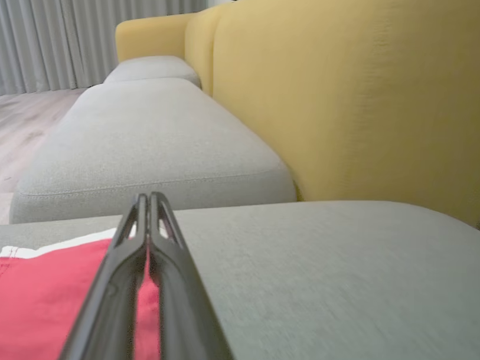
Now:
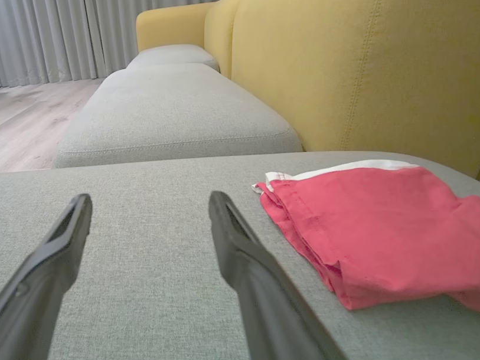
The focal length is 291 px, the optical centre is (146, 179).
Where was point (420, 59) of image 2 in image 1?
[431, 95]
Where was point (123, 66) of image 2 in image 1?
[102, 79]
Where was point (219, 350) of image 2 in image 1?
out of view
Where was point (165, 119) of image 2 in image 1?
[141, 153]
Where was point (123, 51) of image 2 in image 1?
[103, 60]
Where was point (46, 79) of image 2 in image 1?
[24, 89]
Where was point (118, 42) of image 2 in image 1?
[98, 51]
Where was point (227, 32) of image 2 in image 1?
[208, 46]
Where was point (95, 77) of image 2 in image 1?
[74, 87]
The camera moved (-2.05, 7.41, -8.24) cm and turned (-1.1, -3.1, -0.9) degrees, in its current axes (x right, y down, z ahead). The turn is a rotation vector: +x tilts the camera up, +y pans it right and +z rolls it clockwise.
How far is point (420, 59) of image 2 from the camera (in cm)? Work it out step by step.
Same point in image 1: (431, 95)
Lens distortion: too large to triangulate
Estimated depth ≈ 44.5 cm
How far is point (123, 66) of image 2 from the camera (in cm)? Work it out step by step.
Same point in image 1: (102, 79)
Lens distortion: small
With the camera's turn undone = (102, 79) rotated by (1.1, 3.1, 0.9) degrees = (119, 73)
Shift in y = 73 - 66 = 7 px, too small to triangulate
Estimated depth ≈ 354.2 cm
